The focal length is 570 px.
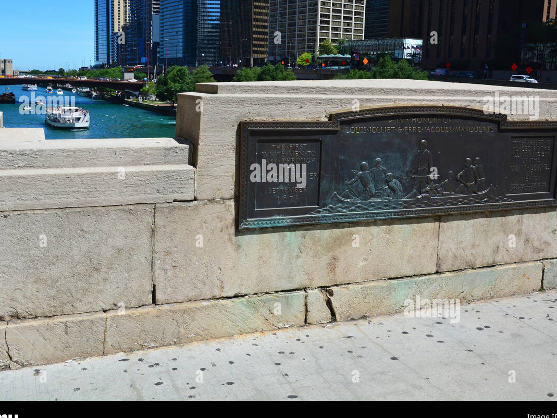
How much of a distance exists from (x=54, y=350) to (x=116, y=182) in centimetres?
143

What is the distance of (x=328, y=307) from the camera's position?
5543mm

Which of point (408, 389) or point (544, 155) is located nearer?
point (408, 389)

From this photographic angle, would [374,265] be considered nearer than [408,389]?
No

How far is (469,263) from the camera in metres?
6.13

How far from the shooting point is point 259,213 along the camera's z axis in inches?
200

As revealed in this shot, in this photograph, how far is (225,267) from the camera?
5077 mm

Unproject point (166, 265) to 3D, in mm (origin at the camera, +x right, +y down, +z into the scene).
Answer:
(-959, 483, 4865)

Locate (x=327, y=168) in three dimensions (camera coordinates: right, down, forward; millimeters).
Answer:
(459, -375, 5256)

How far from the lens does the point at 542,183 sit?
6251 millimetres

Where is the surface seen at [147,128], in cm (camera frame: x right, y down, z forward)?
(-1822, -1115, 7879)

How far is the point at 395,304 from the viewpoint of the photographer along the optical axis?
228 inches

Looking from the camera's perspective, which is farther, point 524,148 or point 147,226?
point 524,148

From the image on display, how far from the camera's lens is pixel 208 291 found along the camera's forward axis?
5.07m

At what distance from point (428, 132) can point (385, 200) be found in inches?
32.2

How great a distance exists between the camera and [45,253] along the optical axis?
14.6ft

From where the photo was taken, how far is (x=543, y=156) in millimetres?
6210

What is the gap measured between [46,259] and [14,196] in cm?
55

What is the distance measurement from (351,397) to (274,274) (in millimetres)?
1456

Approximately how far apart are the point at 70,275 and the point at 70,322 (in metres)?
0.38
